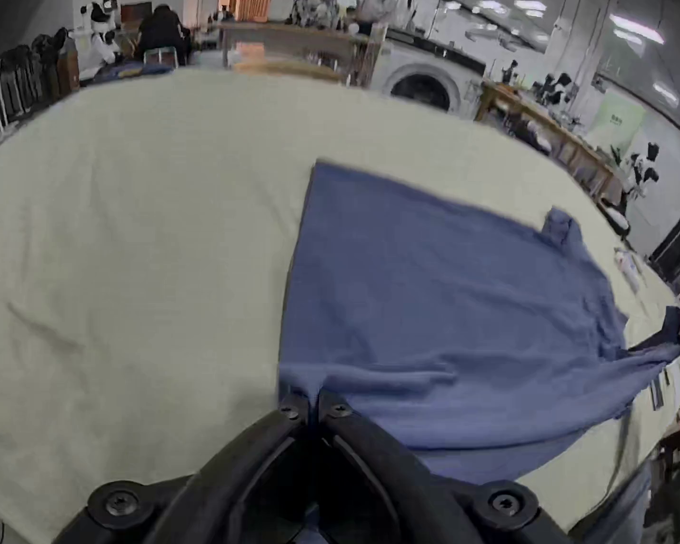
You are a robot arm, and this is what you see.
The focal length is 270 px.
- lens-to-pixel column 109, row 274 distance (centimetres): 19
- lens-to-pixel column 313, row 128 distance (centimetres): 46
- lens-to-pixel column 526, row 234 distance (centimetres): 41
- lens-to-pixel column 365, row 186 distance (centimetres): 36
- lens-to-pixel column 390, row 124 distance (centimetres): 59
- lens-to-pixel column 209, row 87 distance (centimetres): 54
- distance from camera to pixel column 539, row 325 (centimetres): 25
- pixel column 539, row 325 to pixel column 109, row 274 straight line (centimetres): 44
